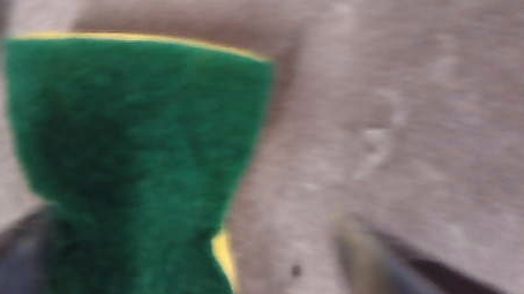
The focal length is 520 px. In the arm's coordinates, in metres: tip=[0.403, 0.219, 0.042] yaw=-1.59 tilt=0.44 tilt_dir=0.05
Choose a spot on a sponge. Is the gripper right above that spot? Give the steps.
Sponge: at (135, 156)
Spot straight below the gripper: (195, 218)
Gap right in the picture ≈ -0.014 m
Gap up in the picture ≈ 0.016 m
Picture right, in the arm's axes = (cos(yaw), sin(yaw)) = (cos(-1.59), sin(-1.59)) = (-0.019, -1.000)
Picture up, in the arm's axes = (-sin(yaw), cos(yaw)) = (1.000, -0.019)
Move = gap right · picture right + gap up · picture up = -0.014 · (-0.019, -1.000) + 0.016 · (1.000, -0.019) = (0.016, 0.014) m
New position = tip + move = (0.403, 0.219) + (0.016, 0.014) = (0.419, 0.233) m
Length of the move = √(0.016² + 0.014²) = 0.021 m
Lined up (within 0.02 m)? 0.021 ≥ 0.02, so no
